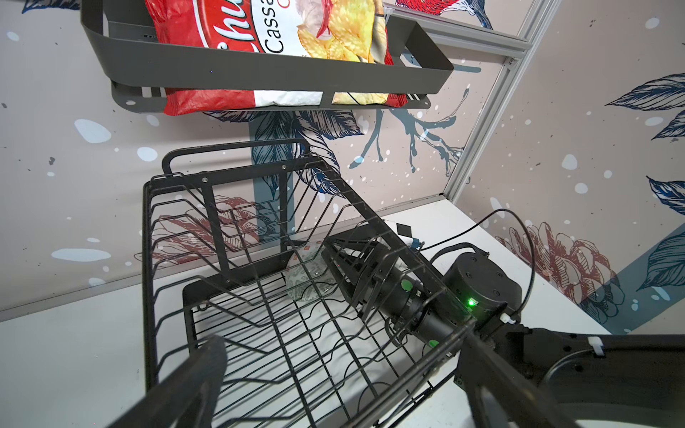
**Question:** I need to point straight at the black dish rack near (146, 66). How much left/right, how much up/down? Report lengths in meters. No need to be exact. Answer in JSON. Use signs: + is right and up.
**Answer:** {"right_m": -0.15, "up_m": 0.10}

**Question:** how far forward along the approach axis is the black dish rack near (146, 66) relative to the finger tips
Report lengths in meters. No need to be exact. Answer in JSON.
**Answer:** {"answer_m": 0.15}

